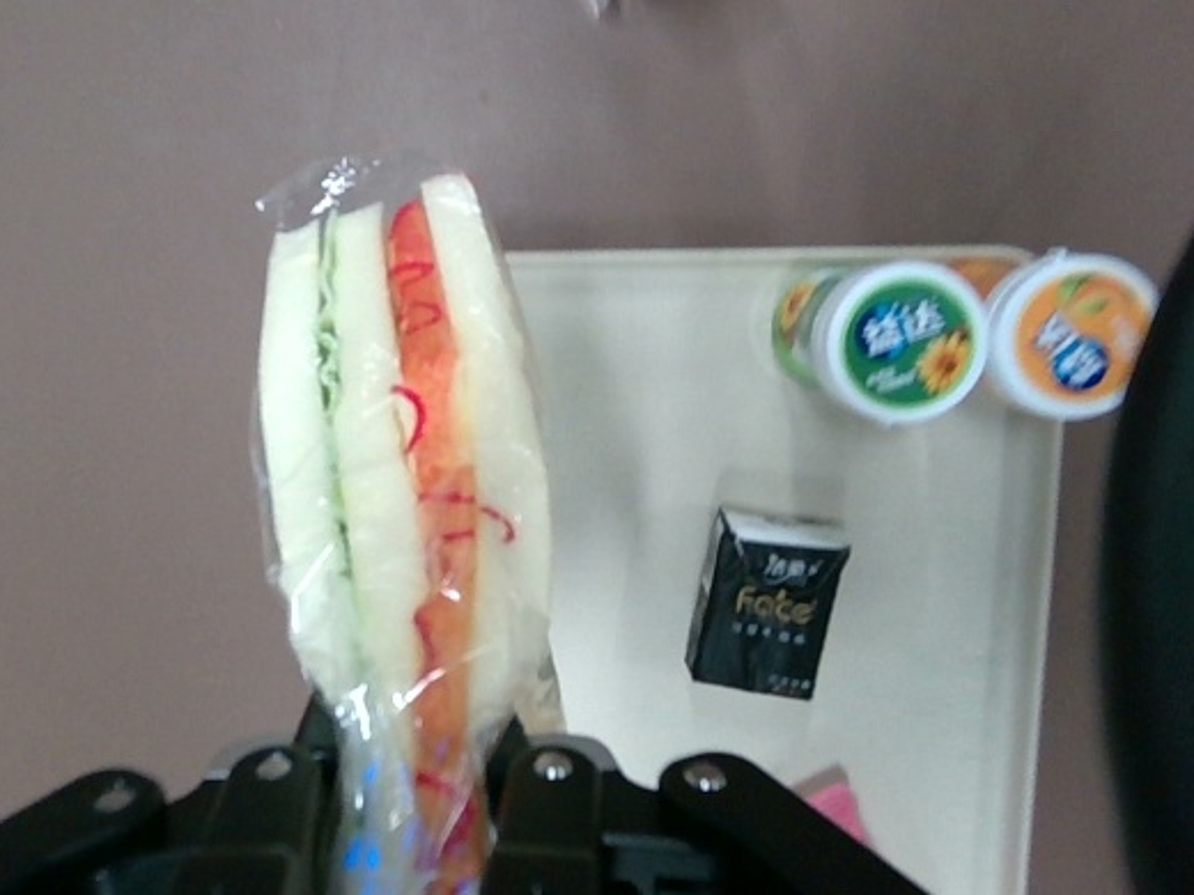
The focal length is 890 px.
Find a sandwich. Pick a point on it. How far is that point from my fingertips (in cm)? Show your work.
Where the fingertips would meet: at (423, 690), depth ≈ 15.5 cm
Sandwich: at (402, 524), depth ≈ 15.2 cm
Ahead = object depth - fingertip depth = 15.2 - 15.5 = -0.3 cm
Right of the fingertips ≈ -0.3 cm
Down from the fingertips ≈ -3.0 cm
Distance = sqrt(ahead^2 + right^2 + down^2) = sqrt((-0.3)^2 + (-0.3)^2 + (-3.0)^2) = 3.0 cm
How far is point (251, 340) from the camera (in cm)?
40.1
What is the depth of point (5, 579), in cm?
42.7
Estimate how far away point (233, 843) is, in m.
0.091
